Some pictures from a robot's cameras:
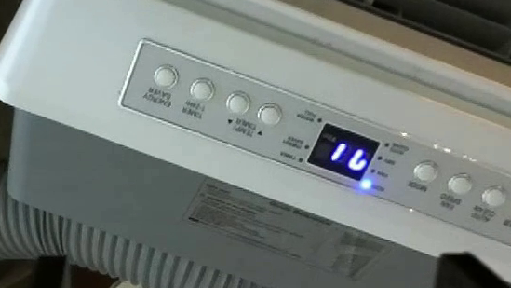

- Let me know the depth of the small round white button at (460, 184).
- 0.493 m
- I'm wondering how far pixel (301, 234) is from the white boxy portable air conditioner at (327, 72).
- 0.139 m
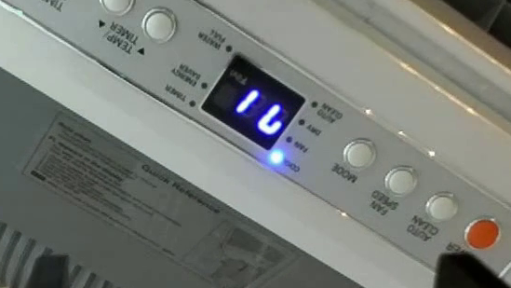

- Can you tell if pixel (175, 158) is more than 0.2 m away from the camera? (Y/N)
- Y
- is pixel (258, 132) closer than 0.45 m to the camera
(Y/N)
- Y
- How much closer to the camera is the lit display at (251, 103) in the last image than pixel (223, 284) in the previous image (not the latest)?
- 0.424 m
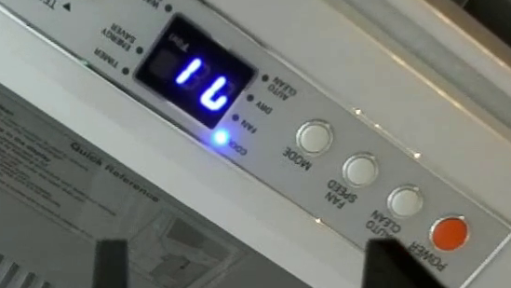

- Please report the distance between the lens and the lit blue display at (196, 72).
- 0.279 m
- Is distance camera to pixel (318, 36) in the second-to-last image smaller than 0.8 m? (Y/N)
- Y
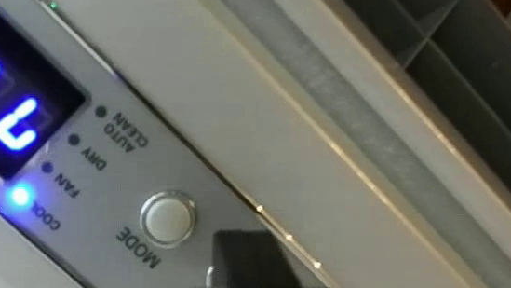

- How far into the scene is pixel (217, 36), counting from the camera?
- 0.175 m
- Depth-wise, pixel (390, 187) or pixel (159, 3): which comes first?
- pixel (159, 3)
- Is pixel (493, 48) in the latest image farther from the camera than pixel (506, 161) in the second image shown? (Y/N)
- N
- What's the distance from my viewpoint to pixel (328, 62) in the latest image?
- 0.194 m
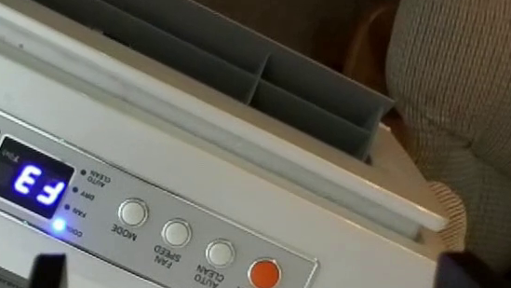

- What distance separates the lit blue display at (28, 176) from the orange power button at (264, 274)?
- 0.134 m
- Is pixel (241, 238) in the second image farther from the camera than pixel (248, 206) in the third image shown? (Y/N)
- Y
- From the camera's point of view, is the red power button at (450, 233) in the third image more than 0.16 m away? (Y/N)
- Y
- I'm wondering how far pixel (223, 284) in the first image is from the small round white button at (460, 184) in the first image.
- 0.332 m
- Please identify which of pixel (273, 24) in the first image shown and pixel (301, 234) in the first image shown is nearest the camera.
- pixel (273, 24) in the first image shown
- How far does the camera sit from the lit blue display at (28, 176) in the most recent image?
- 0.336 m
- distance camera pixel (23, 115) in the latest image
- 0.336 m
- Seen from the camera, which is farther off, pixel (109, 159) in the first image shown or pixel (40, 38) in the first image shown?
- pixel (109, 159) in the first image shown
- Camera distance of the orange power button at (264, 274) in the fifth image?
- 0.364 m
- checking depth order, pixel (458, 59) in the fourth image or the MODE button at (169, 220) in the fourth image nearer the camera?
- the MODE button at (169, 220) in the fourth image
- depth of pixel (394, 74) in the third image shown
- 0.297 m
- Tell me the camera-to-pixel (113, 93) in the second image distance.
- 0.314 m
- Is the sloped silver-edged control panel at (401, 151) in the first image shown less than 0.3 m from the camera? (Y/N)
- N
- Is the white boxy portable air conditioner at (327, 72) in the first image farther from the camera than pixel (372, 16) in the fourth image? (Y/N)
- Y
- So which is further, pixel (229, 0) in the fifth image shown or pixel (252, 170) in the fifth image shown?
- pixel (229, 0) in the fifth image shown
